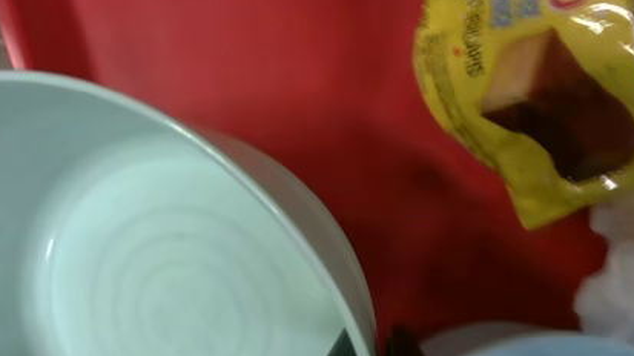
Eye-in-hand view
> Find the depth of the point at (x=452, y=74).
Looks like 0.135 meters.
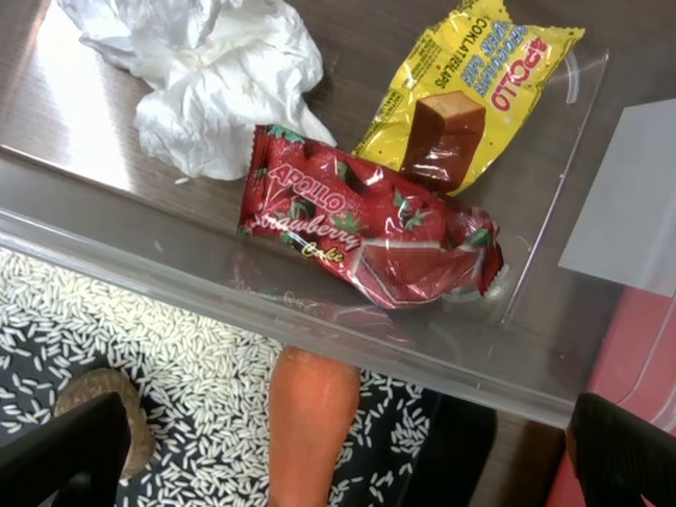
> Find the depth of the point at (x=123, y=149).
Looks like 0.200 meters.
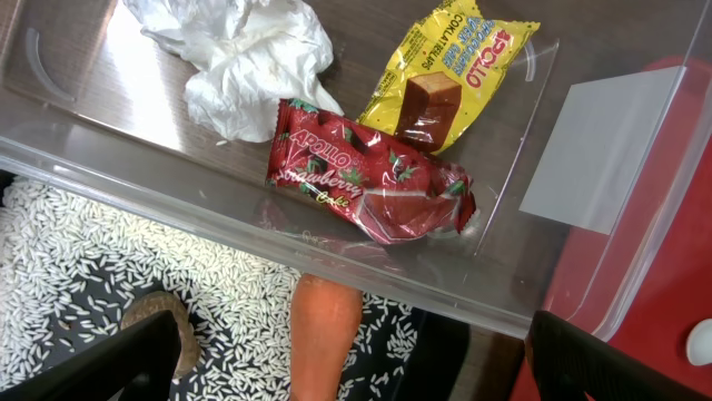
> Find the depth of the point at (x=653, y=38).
Looks like 0.170 meters.
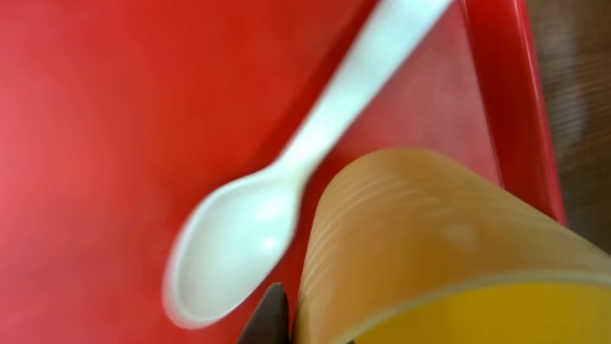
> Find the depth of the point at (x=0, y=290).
Looks like 0.120 meters.
